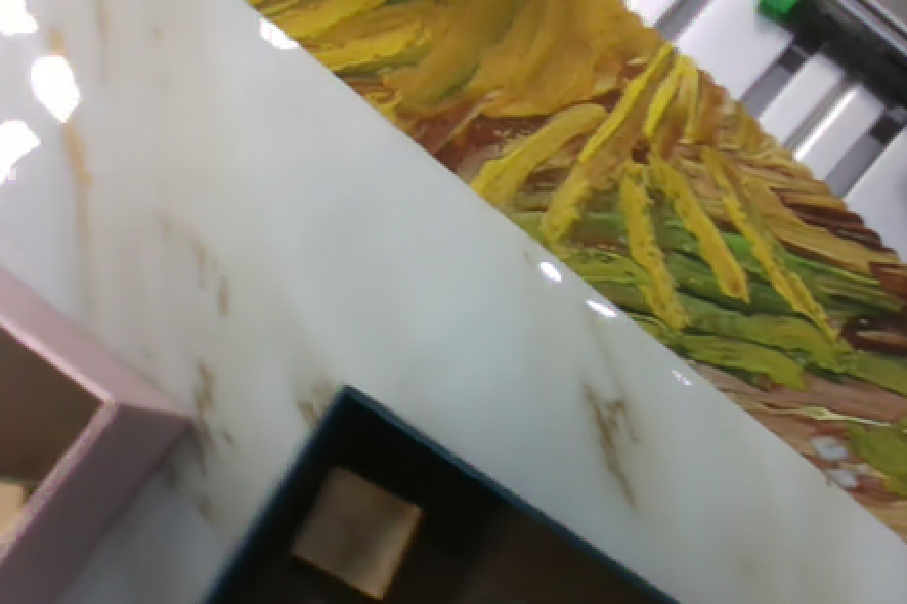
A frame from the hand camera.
Input: Which edge of the photo, left or right, is the pink box seen at (x=105, y=428) nearer to?
Output: Left
Input: Because of the pink box seen at (x=105, y=428), which side of the frame is the safe lane, right or left?
Output: Right
